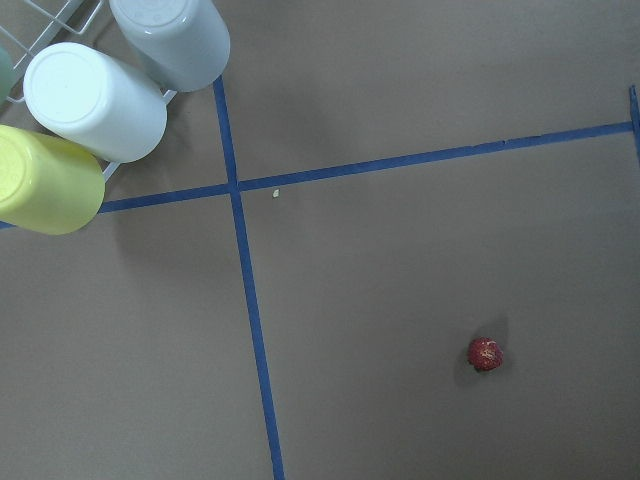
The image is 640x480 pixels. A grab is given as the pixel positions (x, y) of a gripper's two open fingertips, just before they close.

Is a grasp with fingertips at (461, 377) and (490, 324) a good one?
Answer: Yes

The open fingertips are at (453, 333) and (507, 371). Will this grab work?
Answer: Yes

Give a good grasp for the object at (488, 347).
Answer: [[464, 377], [492, 327]]

